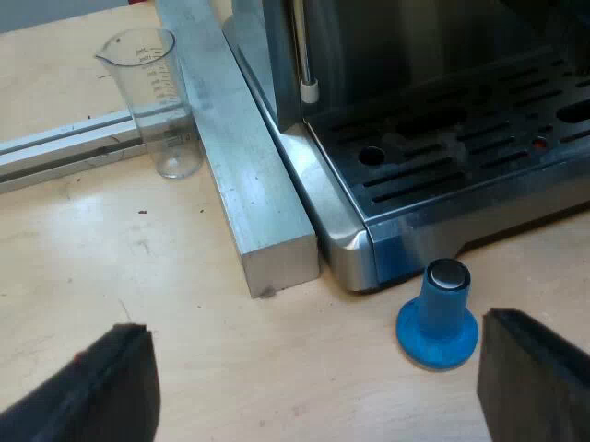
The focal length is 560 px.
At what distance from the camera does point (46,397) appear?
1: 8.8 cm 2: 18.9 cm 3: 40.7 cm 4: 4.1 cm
1
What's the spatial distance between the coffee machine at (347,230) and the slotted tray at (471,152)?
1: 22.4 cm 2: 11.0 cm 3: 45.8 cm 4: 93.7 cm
2
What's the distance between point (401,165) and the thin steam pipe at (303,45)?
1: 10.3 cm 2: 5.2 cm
1
